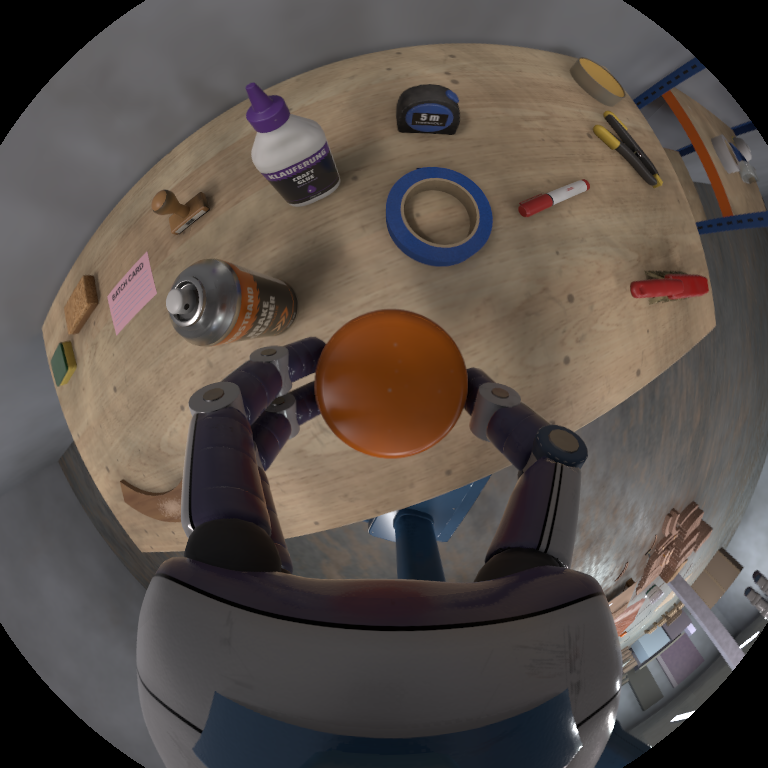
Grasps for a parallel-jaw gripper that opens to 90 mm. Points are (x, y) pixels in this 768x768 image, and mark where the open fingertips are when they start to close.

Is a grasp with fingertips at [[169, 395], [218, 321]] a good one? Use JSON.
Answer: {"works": false, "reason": "finger_hits_object"}

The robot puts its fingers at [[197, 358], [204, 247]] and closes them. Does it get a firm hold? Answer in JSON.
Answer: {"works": true}

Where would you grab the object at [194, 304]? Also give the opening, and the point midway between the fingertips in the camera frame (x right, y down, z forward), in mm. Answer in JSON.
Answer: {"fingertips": [[190, 258], [229, 347]], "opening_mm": 75, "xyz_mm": [-120, -57, 153]}

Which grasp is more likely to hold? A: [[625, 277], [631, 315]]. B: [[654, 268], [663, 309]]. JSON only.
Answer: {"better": "B", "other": "off_balance"}

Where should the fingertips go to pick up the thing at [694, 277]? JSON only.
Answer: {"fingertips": [[664, 268], [669, 305]]}

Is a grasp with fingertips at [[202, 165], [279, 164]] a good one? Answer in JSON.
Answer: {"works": false, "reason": "misses"}

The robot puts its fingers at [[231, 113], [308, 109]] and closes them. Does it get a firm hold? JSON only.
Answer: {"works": true}

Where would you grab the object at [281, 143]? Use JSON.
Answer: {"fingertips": [[242, 133], [291, 92]]}

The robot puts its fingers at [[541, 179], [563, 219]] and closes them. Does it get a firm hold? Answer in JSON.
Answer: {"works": true}

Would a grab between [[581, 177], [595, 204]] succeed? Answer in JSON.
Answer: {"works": false, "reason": "slips"}

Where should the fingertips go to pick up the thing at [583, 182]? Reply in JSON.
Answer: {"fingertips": [[546, 185], [562, 210]]}

